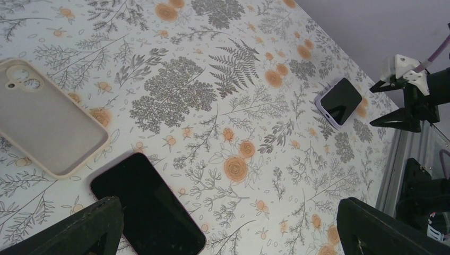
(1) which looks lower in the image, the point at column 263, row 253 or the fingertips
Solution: the point at column 263, row 253
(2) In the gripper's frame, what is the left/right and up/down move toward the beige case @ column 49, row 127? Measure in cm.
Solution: left 21.2, down 4.2
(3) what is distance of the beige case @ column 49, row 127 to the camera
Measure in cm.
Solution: 26.7
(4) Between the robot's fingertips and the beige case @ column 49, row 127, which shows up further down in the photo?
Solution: the robot's fingertips
